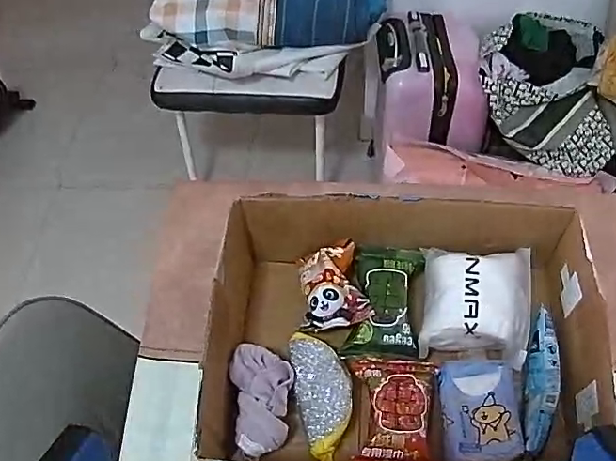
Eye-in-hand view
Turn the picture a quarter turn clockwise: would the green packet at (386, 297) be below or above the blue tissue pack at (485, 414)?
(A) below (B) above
B
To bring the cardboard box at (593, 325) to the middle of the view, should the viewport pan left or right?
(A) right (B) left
A
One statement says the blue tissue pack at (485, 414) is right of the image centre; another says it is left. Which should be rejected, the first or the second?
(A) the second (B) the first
A
